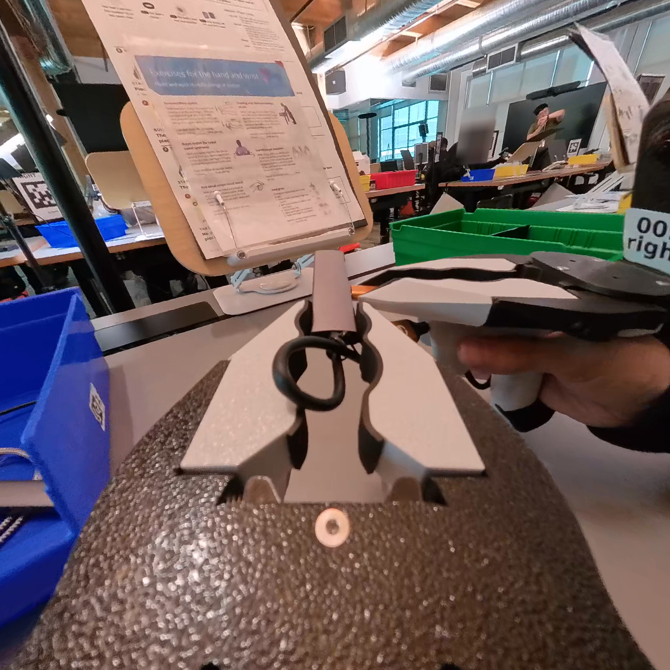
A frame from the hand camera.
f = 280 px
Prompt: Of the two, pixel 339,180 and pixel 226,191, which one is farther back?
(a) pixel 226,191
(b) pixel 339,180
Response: b

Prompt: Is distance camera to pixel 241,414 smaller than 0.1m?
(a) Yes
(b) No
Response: a

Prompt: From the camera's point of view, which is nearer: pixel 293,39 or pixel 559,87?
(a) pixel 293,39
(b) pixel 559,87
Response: a

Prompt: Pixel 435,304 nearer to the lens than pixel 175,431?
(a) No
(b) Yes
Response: a

